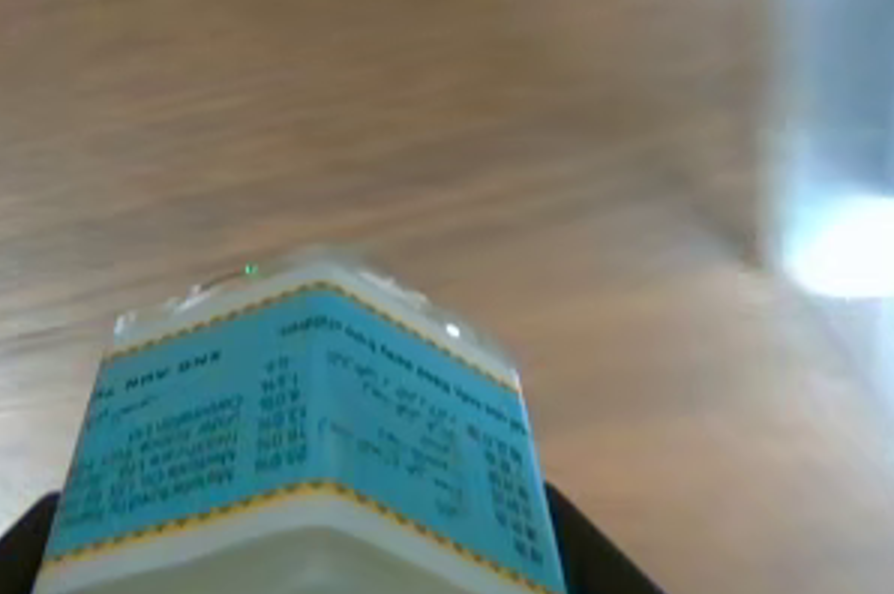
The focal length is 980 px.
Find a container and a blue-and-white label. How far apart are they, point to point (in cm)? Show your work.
Container: at (301, 565), depth ≈ 6.6 cm
Blue-and-white label: at (289, 400), depth ≈ 7.7 cm
Offset in the image plane ≈ 0.9 cm
Depth offset = 7.7 - 6.6 = 1.1 cm
Distance = sqrt(offset in the image plane^2 + depth offset^2) = sqrt(0.9^2 + 1.1^2) = 1.4 cm
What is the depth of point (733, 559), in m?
0.293
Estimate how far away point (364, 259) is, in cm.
24.4
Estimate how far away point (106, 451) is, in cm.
8.0
